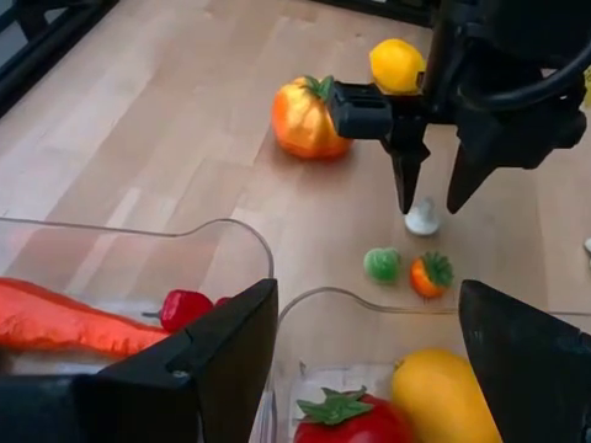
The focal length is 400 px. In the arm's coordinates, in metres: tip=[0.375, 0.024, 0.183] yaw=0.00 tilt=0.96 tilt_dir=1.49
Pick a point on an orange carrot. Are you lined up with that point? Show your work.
Orange carrot: pixel (51, 313)
Where the gripper would land if it went straight down: (330, 396)
Error right in the picture ≈ -0.174 m
Error up in the picture ≈ 0.050 m
Picture right, in the arm's axes = (cos(yaw), sin(yaw)) = (cos(0.00), sin(0.00)) = (1.000, 0.000)
Picture up, in the arm's axes = (-sin(yaw), cos(yaw)) = (0.000, 1.000)
Move = error right * picture right + error up * picture up = -0.174 * (1.000, 0.000) + 0.050 * (0.000, 1.000) = (-0.174, 0.050) m
Target = tip + move = (0.375, 0.024) + (-0.174, 0.050) = (0.201, 0.074) m
Length of the move = sqrt((-0.174)^2 + 0.050^2) = 0.181 m
Lined up (within 0.02 m)? 0.181 >= 0.02, so no
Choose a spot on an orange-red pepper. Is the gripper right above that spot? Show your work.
Orange-red pepper: pixel (308, 119)
Where the gripper would land if it went straight down: (330, 396)
Error right in the picture ≈ -0.020 m
Error up in the picture ≈ 0.225 m
Picture right, in the arm's axes = (cos(yaw), sin(yaw)) = (cos(0.00), sin(0.00)) = (1.000, 0.000)
Picture up, in the arm's axes = (-sin(yaw), cos(yaw)) = (0.000, 1.000)
Move = error right * picture right + error up * picture up = -0.020 * (1.000, 0.000) + 0.225 * (0.000, 1.000) = (-0.020, 0.225) m
Target = tip + move = (0.375, 0.024) + (-0.020, 0.225) = (0.355, 0.249) m
Length of the move = sqrt((-0.020)^2 + 0.225^2) = 0.226 m
Lined up (within 0.02 m)? 0.226 >= 0.02, so no
